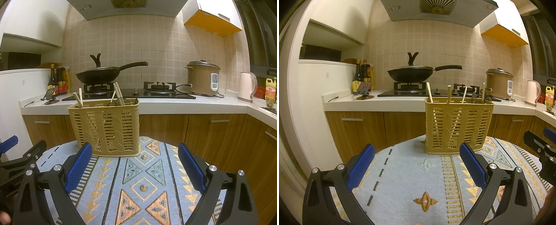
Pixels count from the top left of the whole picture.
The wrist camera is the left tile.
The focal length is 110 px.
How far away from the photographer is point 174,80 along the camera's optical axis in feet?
3.289

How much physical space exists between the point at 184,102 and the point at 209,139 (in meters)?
0.288

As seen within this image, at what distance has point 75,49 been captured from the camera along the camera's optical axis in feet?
2.897

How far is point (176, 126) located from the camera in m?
0.503

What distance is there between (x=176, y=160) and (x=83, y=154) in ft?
0.829

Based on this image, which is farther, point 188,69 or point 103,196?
point 188,69

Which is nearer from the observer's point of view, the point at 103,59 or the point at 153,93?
the point at 153,93

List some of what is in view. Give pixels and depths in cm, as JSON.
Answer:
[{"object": "caddy", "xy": [104, 127], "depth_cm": 26.8}]

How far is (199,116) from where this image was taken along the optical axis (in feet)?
1.604

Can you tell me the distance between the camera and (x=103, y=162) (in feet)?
0.902

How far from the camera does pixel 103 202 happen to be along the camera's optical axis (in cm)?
15.9

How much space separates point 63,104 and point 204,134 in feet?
2.333

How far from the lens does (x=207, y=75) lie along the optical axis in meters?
0.646

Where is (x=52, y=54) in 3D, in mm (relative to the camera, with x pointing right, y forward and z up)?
(-916, 845, 631)

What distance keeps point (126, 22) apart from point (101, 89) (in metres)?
0.718

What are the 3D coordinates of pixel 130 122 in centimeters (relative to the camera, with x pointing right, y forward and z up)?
(-1.9, 26.7, -2.4)

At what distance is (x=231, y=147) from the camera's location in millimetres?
565

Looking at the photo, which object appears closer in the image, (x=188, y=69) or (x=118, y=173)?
(x=118, y=173)
